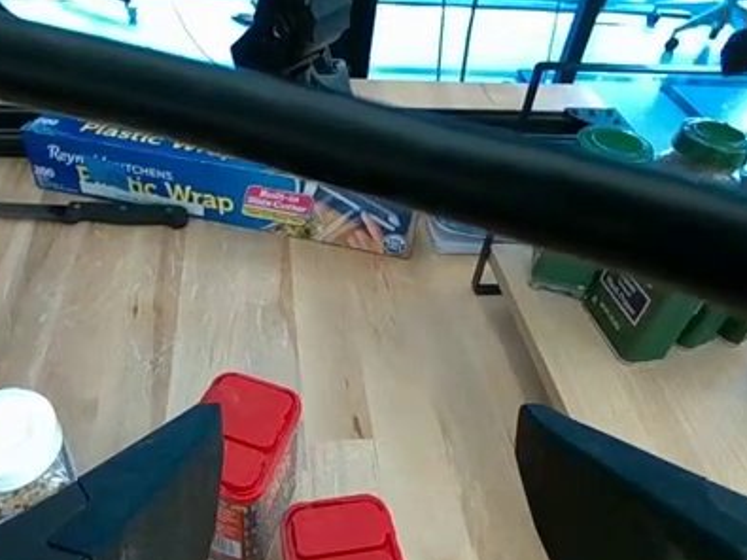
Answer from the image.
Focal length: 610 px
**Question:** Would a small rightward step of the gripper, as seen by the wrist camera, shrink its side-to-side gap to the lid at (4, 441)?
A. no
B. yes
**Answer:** A. no

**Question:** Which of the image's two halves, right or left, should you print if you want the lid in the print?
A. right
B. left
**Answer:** B. left

